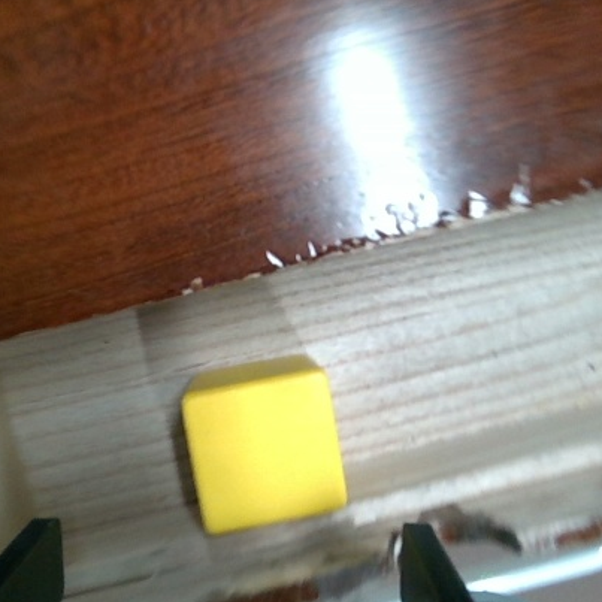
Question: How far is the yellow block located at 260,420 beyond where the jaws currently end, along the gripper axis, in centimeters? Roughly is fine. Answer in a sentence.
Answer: Counting only the direction the gripper points, the yellow block located at 260,420 is ahead of the jaw tips by 4 centimeters.

